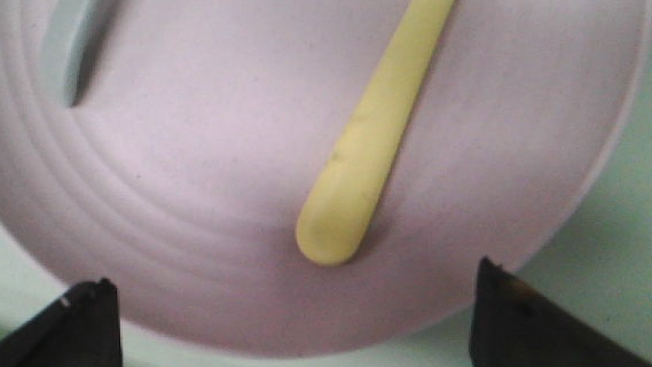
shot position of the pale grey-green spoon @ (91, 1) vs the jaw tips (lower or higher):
Higher
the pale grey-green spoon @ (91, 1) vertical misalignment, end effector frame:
Up: 5.4 cm
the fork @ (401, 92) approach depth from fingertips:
8.5 cm
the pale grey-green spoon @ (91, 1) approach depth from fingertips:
10.8 cm
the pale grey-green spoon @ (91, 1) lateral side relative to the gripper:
Left
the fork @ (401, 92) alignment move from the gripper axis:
Right: 3.6 cm / up: 2.8 cm
